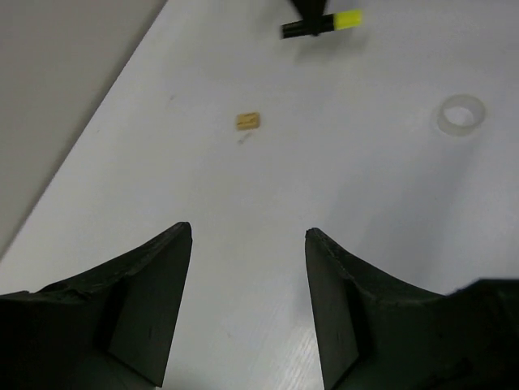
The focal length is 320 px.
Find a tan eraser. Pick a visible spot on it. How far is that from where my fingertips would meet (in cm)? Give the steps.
Where the fingertips would meet: pixel (246, 233), depth ≈ 14.9 cm
Tan eraser: pixel (247, 121), depth ≈ 48.4 cm
Forward = object depth - fingertip depth = 48.4 - 14.9 = 33.5 cm
Right of the fingertips ≈ -1.2 cm
Down from the fingertips ≈ -13.2 cm
Distance = √(forward² + right² + down²) = √(33.5² + (-1.2)² + (-13.2)²) = 36.0 cm
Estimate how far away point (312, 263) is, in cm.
12.9
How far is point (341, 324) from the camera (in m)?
0.08
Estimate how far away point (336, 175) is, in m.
0.43
